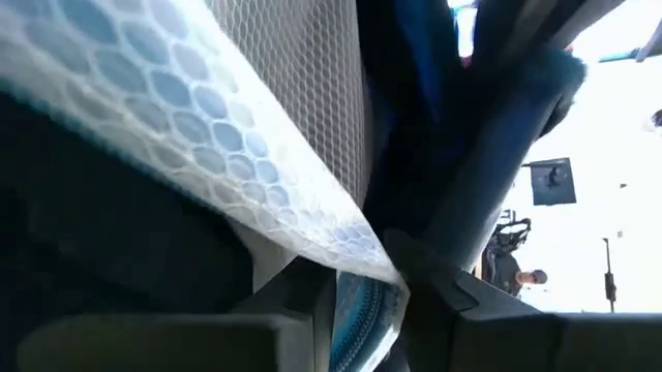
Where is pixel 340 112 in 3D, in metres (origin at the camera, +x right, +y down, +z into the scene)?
(0.004, -0.032, 0.143)

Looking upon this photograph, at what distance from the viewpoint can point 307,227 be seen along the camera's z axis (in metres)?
0.081

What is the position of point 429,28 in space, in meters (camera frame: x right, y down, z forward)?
(0.042, -0.068, 0.143)

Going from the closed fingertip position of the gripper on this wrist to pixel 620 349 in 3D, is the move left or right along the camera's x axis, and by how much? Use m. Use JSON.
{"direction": "right", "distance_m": 0.020}

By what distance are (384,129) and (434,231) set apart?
59mm

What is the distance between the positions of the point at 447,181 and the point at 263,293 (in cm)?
9.6

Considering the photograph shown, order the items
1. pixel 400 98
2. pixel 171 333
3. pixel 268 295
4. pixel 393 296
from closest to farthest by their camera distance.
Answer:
pixel 171 333 < pixel 268 295 < pixel 393 296 < pixel 400 98

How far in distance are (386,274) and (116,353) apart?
0.061 m

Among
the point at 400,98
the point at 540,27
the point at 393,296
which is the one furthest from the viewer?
the point at 400,98

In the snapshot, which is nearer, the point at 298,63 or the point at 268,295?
the point at 268,295

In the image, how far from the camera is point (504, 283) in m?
3.196

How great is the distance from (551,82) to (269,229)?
0.120 m

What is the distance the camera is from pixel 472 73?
0.143 meters

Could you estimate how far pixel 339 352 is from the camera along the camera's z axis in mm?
97

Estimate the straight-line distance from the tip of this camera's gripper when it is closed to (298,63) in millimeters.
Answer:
77

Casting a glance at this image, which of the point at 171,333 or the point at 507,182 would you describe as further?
the point at 507,182

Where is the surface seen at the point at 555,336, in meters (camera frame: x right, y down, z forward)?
(0.025, 0.017, 0.037)

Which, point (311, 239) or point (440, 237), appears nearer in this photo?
point (311, 239)

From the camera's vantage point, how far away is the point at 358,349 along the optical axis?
3.75 inches

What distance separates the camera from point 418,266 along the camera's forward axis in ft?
0.253

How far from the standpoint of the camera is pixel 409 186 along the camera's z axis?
148 mm

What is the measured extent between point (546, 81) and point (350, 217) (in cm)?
10.1

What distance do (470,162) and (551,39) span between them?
5.6 centimetres

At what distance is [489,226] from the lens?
13.0 cm

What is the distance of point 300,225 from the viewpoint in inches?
3.16

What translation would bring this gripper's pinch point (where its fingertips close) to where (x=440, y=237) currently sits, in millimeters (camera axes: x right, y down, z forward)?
(32, 1, 20)

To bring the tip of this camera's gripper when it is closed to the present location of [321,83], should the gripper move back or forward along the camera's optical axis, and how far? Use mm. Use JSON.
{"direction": "forward", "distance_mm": 30}
